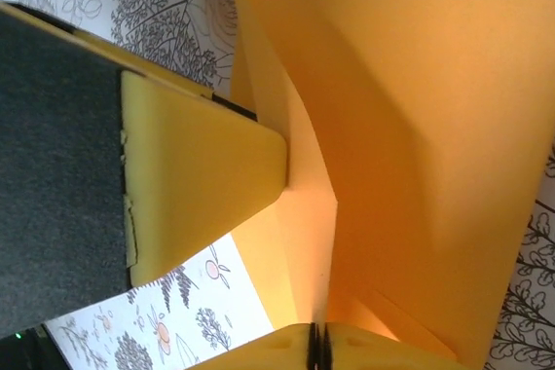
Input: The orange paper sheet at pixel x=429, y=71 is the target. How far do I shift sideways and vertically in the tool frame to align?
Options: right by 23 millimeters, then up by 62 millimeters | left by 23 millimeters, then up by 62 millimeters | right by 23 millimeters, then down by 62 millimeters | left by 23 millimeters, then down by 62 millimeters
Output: right by 23 millimeters, then up by 62 millimeters
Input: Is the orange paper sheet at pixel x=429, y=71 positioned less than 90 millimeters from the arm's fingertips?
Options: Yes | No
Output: Yes
